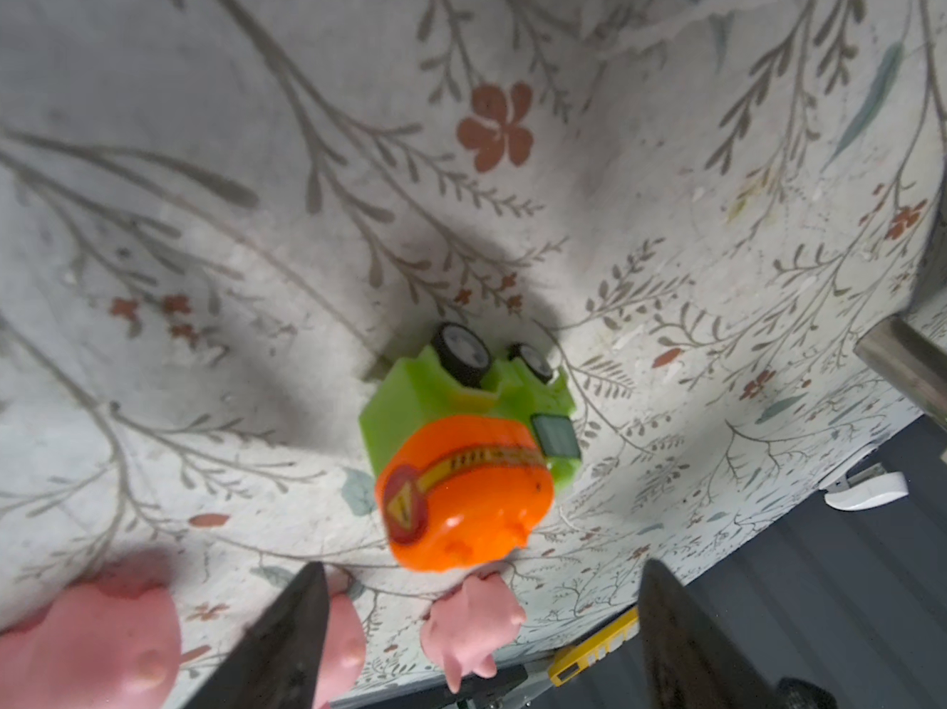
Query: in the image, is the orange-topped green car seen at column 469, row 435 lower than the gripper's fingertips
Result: no
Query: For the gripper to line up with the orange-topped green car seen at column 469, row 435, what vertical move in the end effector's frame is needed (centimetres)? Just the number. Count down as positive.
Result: -3.6
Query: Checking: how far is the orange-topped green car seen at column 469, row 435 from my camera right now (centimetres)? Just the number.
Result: 7.9
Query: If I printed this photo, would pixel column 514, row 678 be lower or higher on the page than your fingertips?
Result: lower
